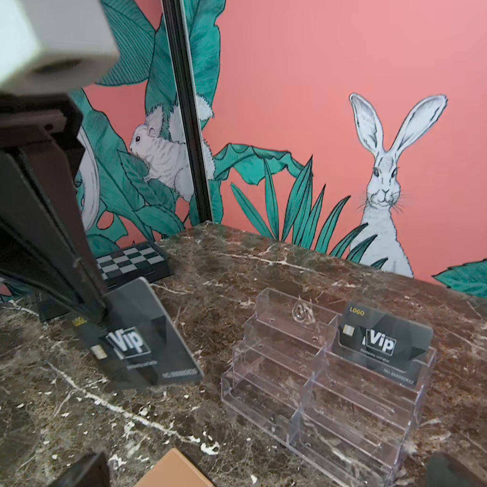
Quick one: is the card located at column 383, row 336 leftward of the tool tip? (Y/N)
N
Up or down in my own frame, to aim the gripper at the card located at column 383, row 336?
down
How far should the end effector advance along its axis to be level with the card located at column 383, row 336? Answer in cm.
19.9 centimeters
